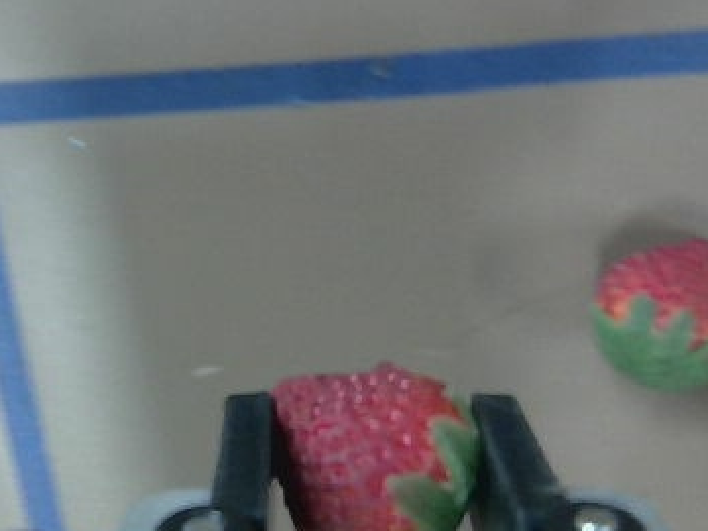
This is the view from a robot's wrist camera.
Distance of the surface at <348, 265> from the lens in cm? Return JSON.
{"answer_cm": 23.3}
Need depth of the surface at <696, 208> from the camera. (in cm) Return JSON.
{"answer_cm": 23.1}
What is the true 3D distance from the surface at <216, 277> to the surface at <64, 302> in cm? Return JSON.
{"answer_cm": 3.9}
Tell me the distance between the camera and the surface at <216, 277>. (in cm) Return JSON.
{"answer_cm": 23.3}
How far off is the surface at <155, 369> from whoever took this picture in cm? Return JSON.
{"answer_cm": 24.3}
